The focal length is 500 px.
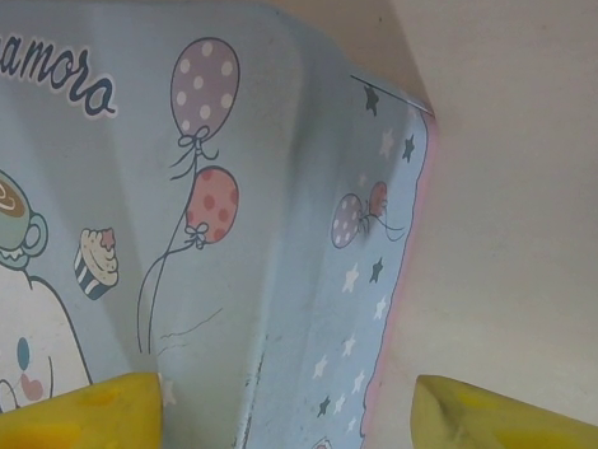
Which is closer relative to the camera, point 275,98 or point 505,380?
point 275,98

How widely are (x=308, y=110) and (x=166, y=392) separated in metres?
0.056

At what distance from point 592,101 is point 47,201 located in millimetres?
126

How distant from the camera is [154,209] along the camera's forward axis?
3.49 inches

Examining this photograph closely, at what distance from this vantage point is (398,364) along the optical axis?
14.6 centimetres

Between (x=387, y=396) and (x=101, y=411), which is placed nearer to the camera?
(x=101, y=411)

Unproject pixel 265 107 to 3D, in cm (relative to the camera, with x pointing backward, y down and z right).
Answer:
(-7.5, -1.8, -0.5)

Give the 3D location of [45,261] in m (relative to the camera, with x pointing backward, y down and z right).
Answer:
(-0.108, 0.008, -0.056)

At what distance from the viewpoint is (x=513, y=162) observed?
12.7cm

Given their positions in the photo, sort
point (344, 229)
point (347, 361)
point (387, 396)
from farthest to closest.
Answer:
point (387, 396), point (347, 361), point (344, 229)

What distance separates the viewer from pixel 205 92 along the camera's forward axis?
0.266 ft

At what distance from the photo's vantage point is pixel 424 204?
0.140 metres

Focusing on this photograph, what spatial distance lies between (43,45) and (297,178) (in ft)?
0.226

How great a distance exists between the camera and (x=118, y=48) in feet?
0.300

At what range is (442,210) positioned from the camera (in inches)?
5.40

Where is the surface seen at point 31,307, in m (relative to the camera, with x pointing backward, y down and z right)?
(-0.112, 0.019, -0.062)

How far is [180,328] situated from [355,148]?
0.147 feet

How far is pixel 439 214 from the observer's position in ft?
0.451

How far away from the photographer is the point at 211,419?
0.084 m

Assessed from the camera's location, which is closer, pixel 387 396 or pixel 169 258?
pixel 169 258

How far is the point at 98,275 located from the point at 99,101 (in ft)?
0.112

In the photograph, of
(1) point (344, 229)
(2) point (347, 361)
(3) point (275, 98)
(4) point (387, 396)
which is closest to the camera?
(3) point (275, 98)
